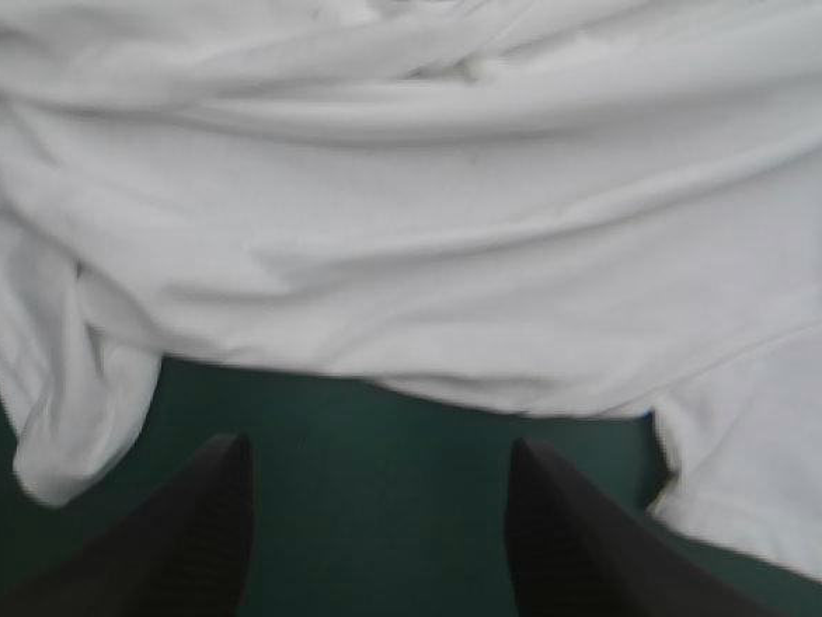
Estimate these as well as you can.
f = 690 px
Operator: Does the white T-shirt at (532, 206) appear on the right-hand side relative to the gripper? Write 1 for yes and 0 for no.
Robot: 1
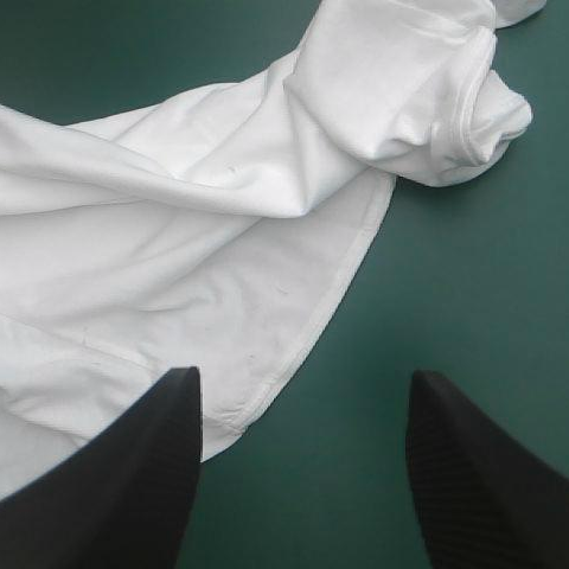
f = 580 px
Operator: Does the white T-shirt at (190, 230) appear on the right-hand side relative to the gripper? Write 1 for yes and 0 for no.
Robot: 0
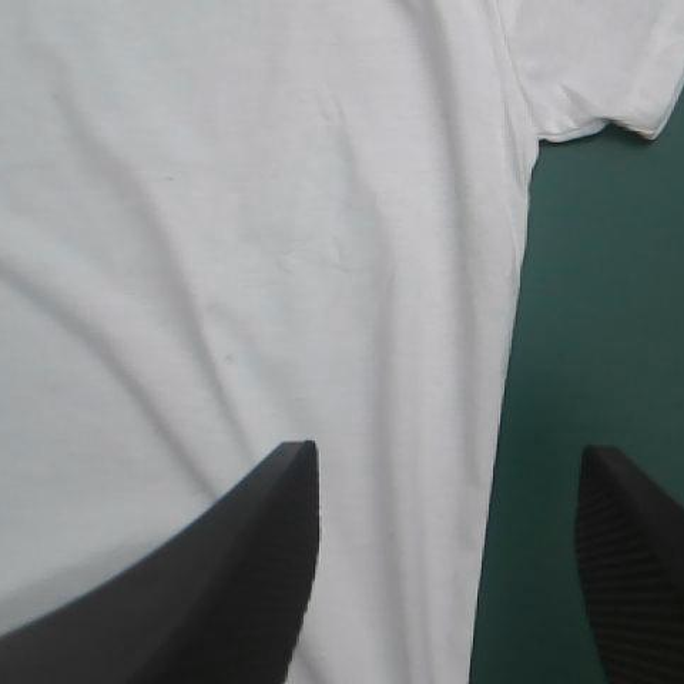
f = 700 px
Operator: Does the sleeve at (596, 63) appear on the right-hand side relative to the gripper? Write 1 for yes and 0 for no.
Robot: 1
